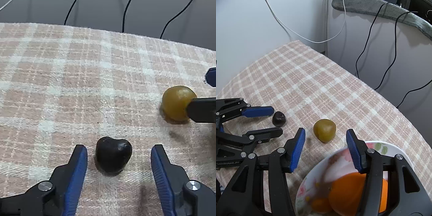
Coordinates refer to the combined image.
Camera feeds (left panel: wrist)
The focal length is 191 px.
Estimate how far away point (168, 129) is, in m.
0.165
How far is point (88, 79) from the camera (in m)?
0.179
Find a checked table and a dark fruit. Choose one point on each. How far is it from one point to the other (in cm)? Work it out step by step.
Checked table: pixel (5, 87), depth ≈ 15.0 cm
Dark fruit: pixel (114, 154), depth ≈ 12.0 cm
Gap in the image plane ≈ 11.0 cm
Depth gap = 15.0 − 12.0 = 3.0 cm
Distance = √(gap in the image plane² + depth gap²) = √(11.0² + 3.0²) = 11.4 cm
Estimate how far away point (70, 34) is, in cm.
22.1
